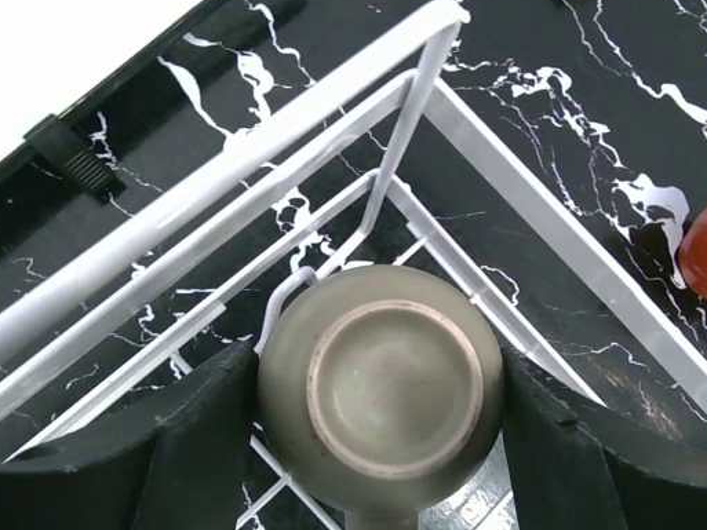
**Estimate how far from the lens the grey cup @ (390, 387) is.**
I'd estimate 115 millimeters.

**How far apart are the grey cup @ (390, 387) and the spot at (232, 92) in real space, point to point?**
Estimated: 167 millimeters.

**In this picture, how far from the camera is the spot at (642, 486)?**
That's 63 millimeters.

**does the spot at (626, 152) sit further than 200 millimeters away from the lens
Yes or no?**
yes

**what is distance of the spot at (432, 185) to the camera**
236 millimeters.

